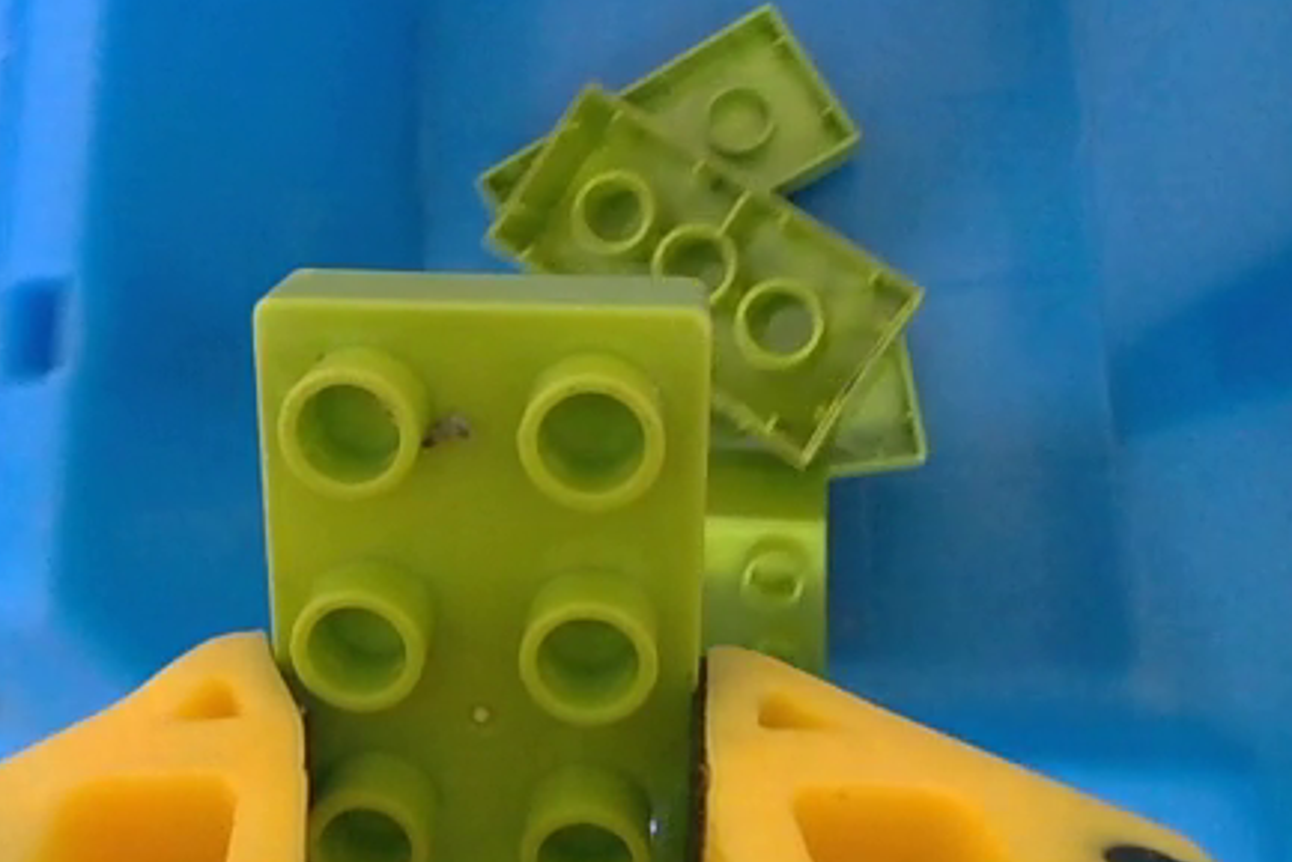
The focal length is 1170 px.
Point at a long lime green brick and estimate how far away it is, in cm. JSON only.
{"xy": [616, 198], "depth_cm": 19.5}
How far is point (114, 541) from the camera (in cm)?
13.4
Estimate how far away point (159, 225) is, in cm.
14.6
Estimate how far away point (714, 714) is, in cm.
7.9
